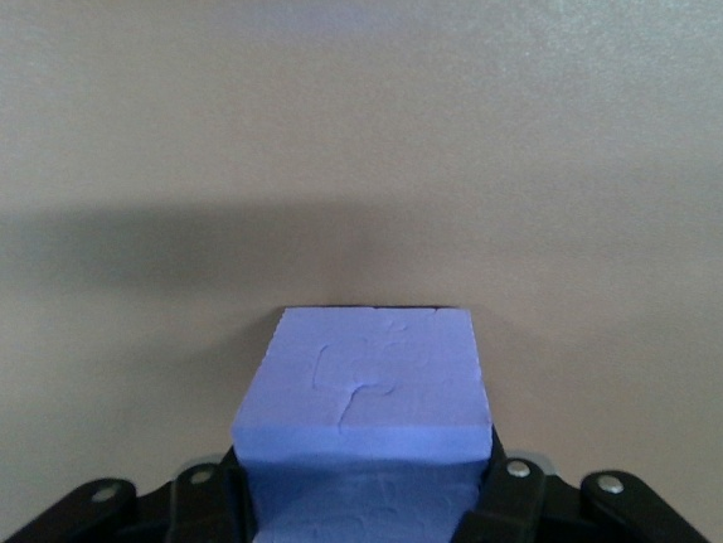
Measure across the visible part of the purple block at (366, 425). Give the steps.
True span ≈ 5.9 cm
Edges: (233, 425), (490, 425)
Apparent span = 490 − 233 = 257 px
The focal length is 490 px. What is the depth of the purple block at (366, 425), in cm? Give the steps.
Distance = focal length × true span / apparent span = 490 × 5.9 / 257 = 11.2 cm
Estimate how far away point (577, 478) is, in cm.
19.4
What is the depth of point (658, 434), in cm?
18.8
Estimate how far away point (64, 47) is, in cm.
15.5
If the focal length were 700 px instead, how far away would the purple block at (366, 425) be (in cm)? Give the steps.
Distance = focal length × true span / apparent span = 700 × 5.9 / 257 = 16.1 cm
